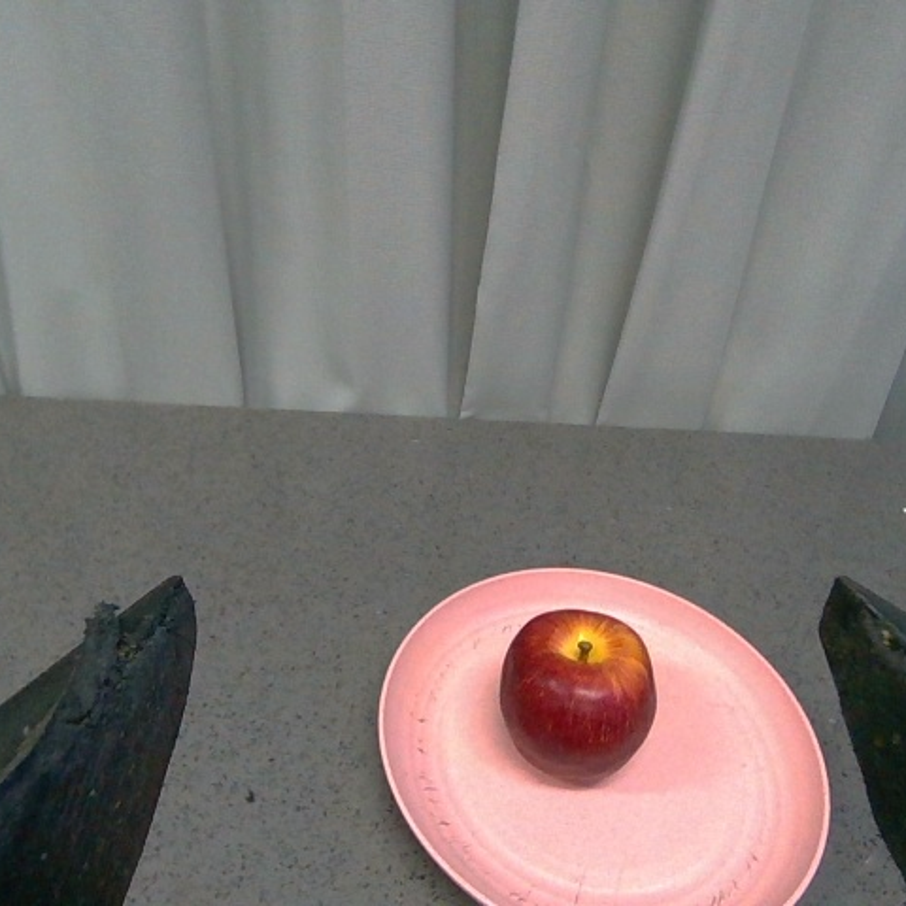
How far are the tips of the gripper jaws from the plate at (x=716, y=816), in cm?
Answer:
34.0
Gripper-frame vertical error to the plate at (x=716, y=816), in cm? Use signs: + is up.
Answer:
-27.2
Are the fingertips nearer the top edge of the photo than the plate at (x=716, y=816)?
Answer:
yes
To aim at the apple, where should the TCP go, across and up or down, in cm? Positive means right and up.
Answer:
[5.8, -19.6]
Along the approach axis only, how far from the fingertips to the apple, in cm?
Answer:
17.6
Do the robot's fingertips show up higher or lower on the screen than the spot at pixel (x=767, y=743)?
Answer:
higher
